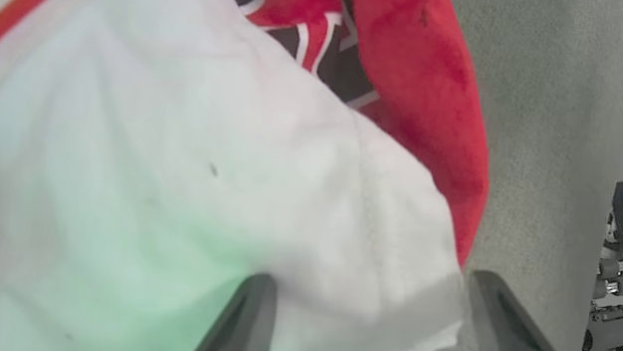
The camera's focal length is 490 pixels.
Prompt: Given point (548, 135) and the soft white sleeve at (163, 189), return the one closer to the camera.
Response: the soft white sleeve at (163, 189)

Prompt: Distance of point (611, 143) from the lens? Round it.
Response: about 27 centimeters

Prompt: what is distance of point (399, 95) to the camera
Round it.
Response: about 15 centimeters

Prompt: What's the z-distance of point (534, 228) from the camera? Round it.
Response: about 22 centimeters

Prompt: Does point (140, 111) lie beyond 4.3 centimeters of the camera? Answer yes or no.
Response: yes

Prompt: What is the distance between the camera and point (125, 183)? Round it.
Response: about 11 centimeters

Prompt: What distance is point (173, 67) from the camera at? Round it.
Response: about 11 centimeters

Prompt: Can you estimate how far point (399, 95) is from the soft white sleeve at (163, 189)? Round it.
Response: about 7 centimeters

